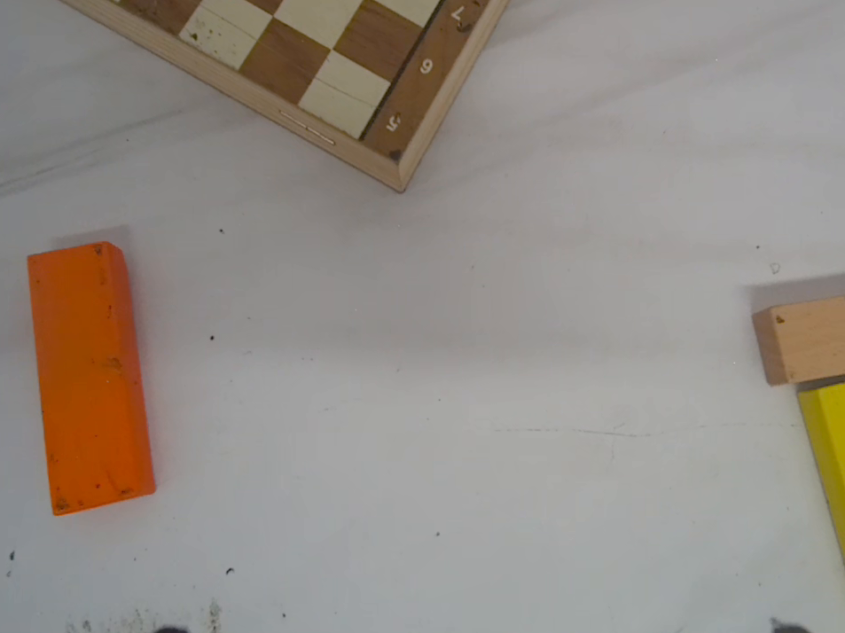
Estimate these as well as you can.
**So how long's the orange block near (79, 279)?
A) 87 mm
B) 178 mm
C) 43 mm**
A)

**Estimate the distance from the camera to the orange block near (79, 279).
A) 365 mm
B) 218 mm
C) 77 mm
D) 130 mm**
B)

